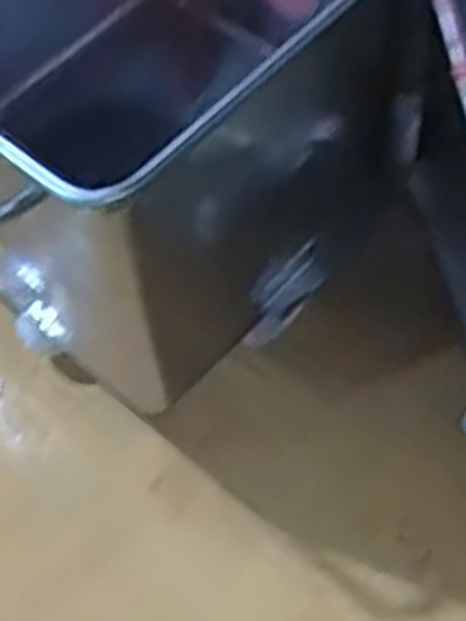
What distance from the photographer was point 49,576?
157.9cm

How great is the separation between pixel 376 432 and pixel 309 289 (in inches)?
9.77

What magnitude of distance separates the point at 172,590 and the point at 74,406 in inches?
13.19

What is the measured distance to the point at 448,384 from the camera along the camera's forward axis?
5.203 ft

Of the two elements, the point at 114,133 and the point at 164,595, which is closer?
the point at 164,595

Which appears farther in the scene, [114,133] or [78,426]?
[114,133]

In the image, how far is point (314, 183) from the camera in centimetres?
150.8

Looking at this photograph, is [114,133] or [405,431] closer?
[405,431]

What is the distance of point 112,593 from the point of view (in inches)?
61.47

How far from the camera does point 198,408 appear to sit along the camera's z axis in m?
1.66

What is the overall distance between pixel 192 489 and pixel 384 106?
62.7cm

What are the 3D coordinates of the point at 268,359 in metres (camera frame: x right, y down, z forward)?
(0.055, 0.076, 1.652)

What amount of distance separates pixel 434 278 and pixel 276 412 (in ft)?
1.01

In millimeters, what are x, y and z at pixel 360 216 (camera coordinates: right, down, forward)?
(183, -135, 1562)

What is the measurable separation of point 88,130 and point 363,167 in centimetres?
64.4

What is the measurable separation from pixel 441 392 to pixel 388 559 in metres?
0.25

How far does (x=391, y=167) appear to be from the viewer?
1.51 meters

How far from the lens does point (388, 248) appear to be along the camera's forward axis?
162.7 centimetres

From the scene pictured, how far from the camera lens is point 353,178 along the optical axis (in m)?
1.51

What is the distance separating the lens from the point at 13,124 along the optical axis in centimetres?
185.6

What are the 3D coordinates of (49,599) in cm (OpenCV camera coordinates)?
(-27.2, 42.8, 156.0)
